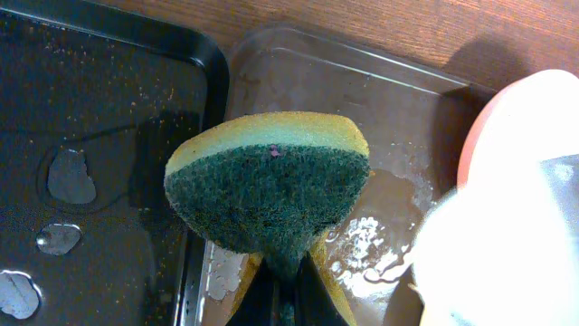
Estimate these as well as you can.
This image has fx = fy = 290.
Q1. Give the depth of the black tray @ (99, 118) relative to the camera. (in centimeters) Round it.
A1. approx. 18 cm

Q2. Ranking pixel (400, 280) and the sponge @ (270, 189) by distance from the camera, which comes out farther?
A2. pixel (400, 280)

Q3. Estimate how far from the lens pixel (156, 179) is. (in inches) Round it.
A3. approx. 8 in

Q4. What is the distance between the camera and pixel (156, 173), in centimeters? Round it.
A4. approx. 20 cm

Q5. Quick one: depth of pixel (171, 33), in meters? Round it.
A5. approx. 0.17 m

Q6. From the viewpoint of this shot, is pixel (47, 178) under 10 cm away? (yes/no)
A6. no

